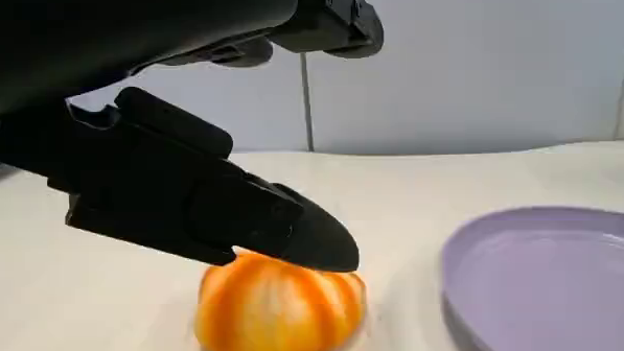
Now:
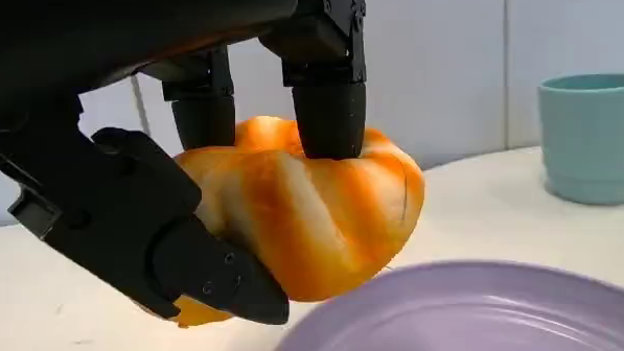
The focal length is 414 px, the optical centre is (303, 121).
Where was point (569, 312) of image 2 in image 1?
out of view
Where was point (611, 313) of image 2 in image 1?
out of view
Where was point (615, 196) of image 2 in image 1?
out of view
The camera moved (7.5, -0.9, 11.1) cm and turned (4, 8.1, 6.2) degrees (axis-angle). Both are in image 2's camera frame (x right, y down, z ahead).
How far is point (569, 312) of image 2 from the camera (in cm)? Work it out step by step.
Match in image 1: out of view, so can't triangulate
Estimated depth ≈ 19.6 cm
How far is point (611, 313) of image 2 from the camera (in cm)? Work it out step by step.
Match in image 1: out of view, so can't triangulate
Estimated depth ≈ 18.6 cm
